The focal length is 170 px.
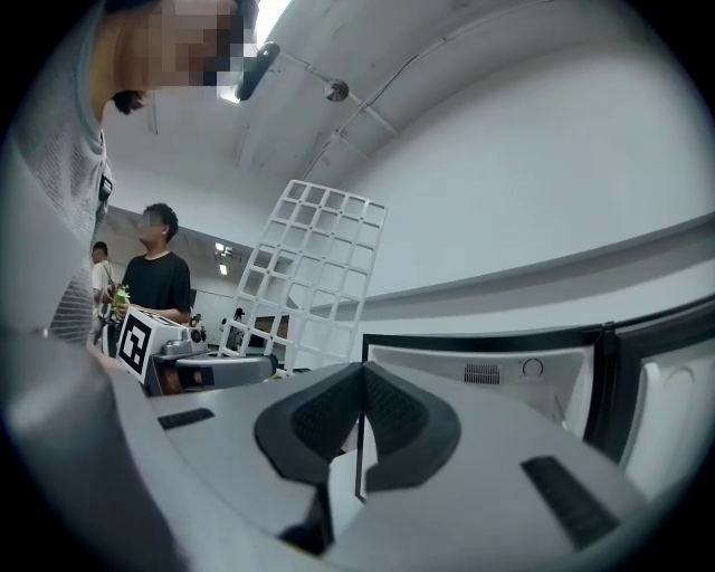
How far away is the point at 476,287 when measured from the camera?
794 millimetres

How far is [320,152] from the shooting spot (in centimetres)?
169.3

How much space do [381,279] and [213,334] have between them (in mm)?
5958

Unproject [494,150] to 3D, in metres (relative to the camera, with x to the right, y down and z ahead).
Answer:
(0.784, -0.775, 0.685)

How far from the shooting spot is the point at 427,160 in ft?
3.520

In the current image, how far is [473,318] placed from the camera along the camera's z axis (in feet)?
2.553

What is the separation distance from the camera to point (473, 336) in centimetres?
21.3

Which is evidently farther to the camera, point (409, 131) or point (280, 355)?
point (280, 355)

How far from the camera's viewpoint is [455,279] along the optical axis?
806 mm

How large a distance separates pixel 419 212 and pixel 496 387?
1.050 meters

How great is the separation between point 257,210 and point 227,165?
901 millimetres

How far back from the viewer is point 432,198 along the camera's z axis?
99.5cm

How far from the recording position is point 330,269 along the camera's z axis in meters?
1.825

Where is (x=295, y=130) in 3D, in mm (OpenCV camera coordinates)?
(-789, -1823, 1548)

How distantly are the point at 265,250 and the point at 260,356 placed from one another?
2254mm

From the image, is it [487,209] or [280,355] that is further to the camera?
[280,355]

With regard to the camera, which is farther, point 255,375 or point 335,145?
point 335,145
